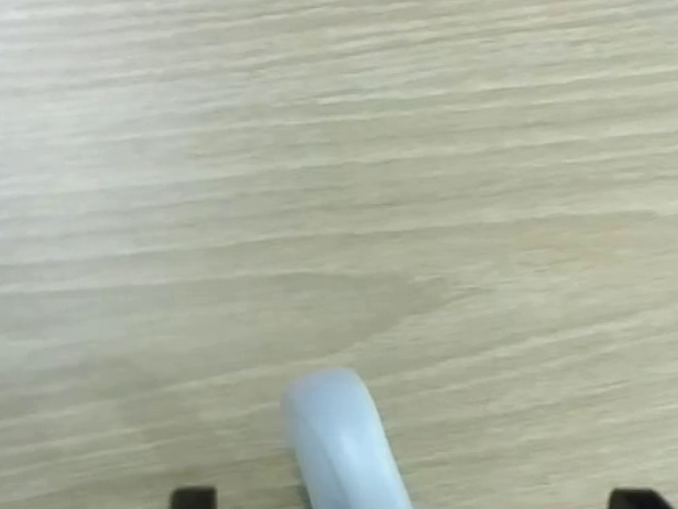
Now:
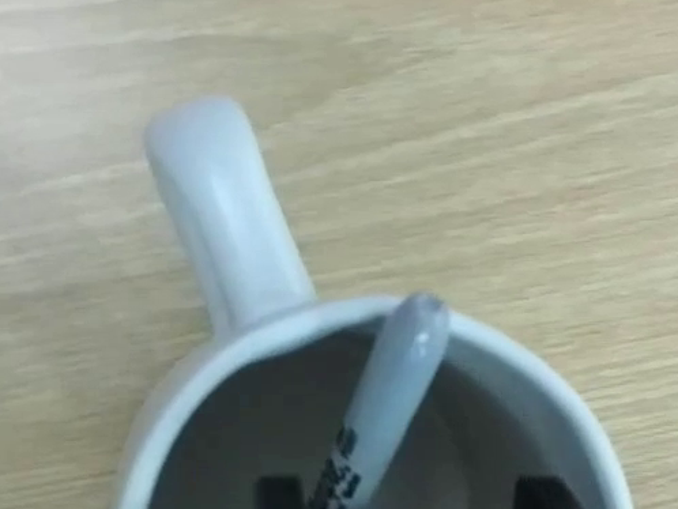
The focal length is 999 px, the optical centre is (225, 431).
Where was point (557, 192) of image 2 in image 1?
[573, 400]
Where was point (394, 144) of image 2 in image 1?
[446, 360]
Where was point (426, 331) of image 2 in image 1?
out of view
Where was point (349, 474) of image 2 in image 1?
out of view
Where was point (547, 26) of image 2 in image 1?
[566, 270]
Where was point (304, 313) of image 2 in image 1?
out of view
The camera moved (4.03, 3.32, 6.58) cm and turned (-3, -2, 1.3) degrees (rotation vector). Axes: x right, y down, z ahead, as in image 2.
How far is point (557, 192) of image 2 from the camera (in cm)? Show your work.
Match in image 1: (573, 400)
Lens distortion: small
With the camera's turn undone = (573, 400) rotated by (3, 2, -1.3) degrees = (612, 338)
Shift in y = 338 - 192 = 146 px
Pixels from centre = 338 - 431 = -93 px
Depth = (focal length × move down - pixels from centre × move ahead) / shift = (999 × 3.32 - (-93) × 6.58) / 146 = (3316.68 - (-611.94)) / 146 = 3928.62 / 146 = 26.9 cm
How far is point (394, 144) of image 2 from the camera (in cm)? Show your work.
Match in image 1: (446, 360)
Lens distortion: small
With the camera's turn undone = (446, 360) rotated by (3, 2, -1.3) degrees = (482, 301)
Shift in y = 301 - 144 = 157 px
Pixels from centre = 301 - 431 = -130 px
Depth = (focal length × move down - pixels from centre × move ahead) / shift = (999 × 3.32 - (-130) × 6.58) / 157 = (3316.68 - (-855.4)) / 157 = 4172.08 / 157 = 26.6 cm
